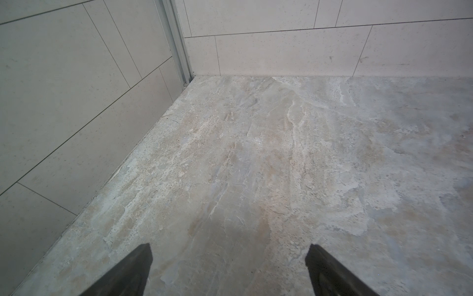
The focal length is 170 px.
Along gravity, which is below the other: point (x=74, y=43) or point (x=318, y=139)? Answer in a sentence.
Point (x=318, y=139) is lower.

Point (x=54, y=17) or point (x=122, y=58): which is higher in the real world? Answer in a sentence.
Point (x=54, y=17) is higher.

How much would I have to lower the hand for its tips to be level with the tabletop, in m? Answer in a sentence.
The drop is 0.070 meters.

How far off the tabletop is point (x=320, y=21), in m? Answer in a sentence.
Its height is 0.081 meters.

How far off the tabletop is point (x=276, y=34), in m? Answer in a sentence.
It's 0.068 meters up.

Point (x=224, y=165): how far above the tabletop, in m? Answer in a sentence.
Its height is 0.000 meters.

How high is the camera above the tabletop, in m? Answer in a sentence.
It's 0.173 meters up.

